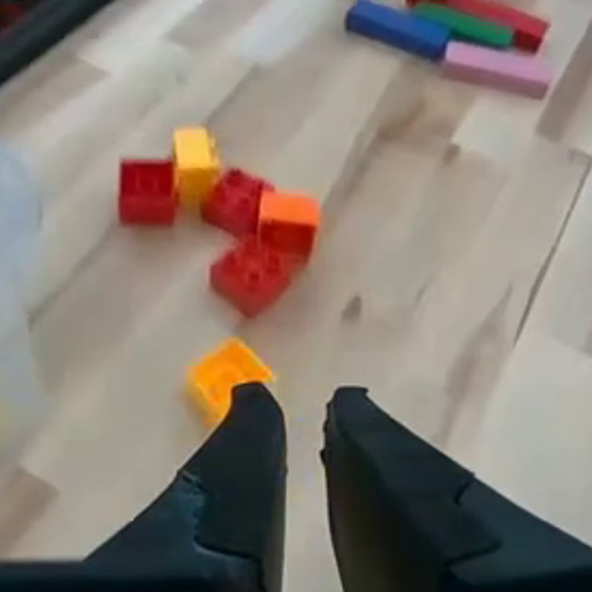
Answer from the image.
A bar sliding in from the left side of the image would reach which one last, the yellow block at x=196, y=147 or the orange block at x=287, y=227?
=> the orange block
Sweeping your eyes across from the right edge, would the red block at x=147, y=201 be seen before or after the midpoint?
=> after
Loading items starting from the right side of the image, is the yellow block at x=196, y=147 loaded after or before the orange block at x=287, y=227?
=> after
